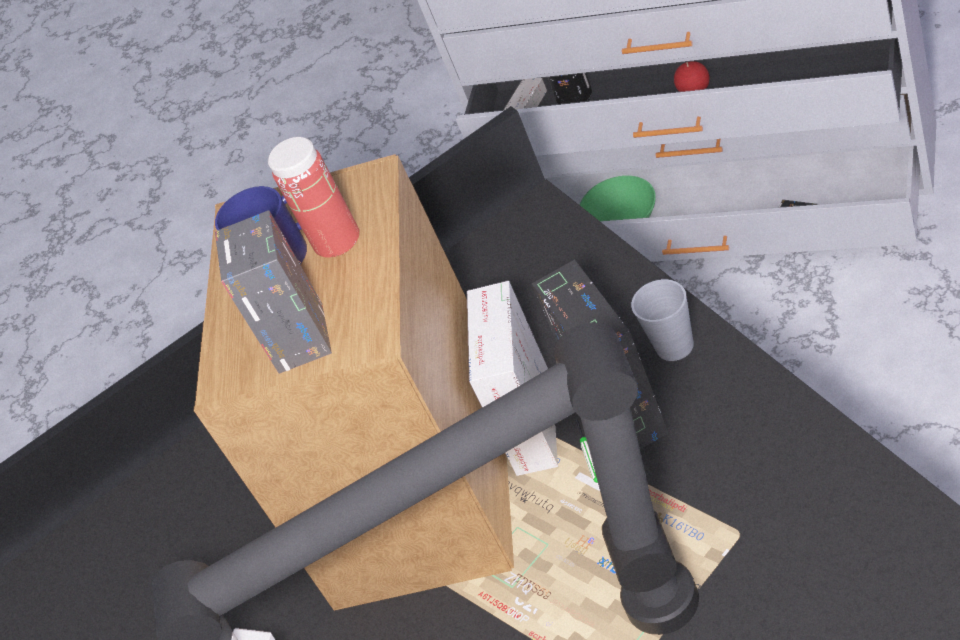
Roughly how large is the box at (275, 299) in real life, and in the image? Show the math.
Actual size ≈ 17.9 cm
Endpoints: (233, 224), (310, 361)
Size in pixels = √((310 − 233)² + (361 − 224)²) = 157 px
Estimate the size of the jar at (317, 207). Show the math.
Actual size ≈ 15.6 cm
Endpoints: (283, 141), (342, 253)
Size in pixels = √((342 − 283)² + (253 − 141)²) = 127 px
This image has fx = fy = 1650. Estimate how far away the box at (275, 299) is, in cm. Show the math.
Depth = focal length × actual size / size in pixels = 1650 × 17.9 / 157 = 188.1 cm
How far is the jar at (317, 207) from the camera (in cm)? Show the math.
Depth = focal length × actual size / size in pixels = 1650 × 15.6 / 127 = 202.7 cm
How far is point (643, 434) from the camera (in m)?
2.19
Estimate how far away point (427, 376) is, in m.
1.95
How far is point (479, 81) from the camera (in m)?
3.23
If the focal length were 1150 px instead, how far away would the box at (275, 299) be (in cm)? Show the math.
Depth = focal length × actual size / size in pixels = 1150 × 17.9 / 157 = 131.1 cm
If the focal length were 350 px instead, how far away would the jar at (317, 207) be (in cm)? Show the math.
Depth = focal length × actual size / size in pixels = 350 × 15.6 / 127 = 43.0 cm
